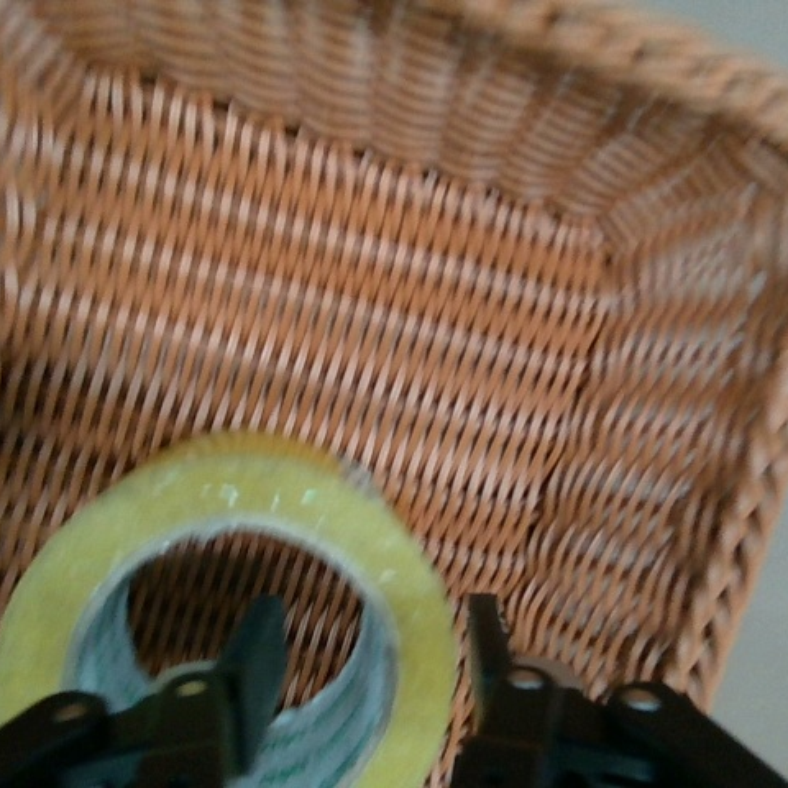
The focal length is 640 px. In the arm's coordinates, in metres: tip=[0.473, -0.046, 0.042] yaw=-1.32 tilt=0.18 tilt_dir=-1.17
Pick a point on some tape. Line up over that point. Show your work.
Tape: pixel (370, 731)
Where the gripper would land: (374, 627)
Gap right in the image ≈ -0.002 m
Gap up in the image ≈ -0.024 m
Image right, in the arm's axes = (cos(yaw), sin(yaw)) = (cos(-1.32), sin(-1.32)) = (0.248, -0.969)
Image up, in the arm's axes = (-sin(yaw), cos(yaw)) = (0.969, 0.248)
Move = gap right · image right + gap up · image up = -0.002 · (0.248, -0.969) + (-0.024) · (0.969, 0.248) = (-0.024, -0.004) m
New position = tip + move = (0.473, -0.046) + (-0.024, -0.004) = (0.449, -0.050) m
Distance to move = √((-0.024)² + (-0.004)²) = 0.024 m
Lined up before the move (within 0.02 m)? 0.024 ≥ 0.02, so no
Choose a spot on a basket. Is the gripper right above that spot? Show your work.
Basket: pixel (522, 255)
Where the gripper would land: (374, 627)
Gap right in the image ≈ 0.051 m
Gap up in the image ≈ 0.099 m
Image right, in the arm's axes = (cos(yaw), sin(yaw)) = (cos(-1.32), sin(-1.32)) = (0.248, -0.969)
Image up, in the arm's axes = (-sin(yaw), cos(yaw)) = (0.969, 0.248)
Move = gap right · image right + gap up · image up = 0.051 · (0.248, -0.969) + 0.099 · (0.969, 0.248) = (0.109, -0.025) m
New position = tip + move = (0.473, -0.046) + (0.109, -0.025) = (0.582, -0.071) m
Distance to move = √(0.109² + (-0.025)²) = 0.112 m
Lined up (within 0.02 m)? 0.112 ≥ 0.02, so no
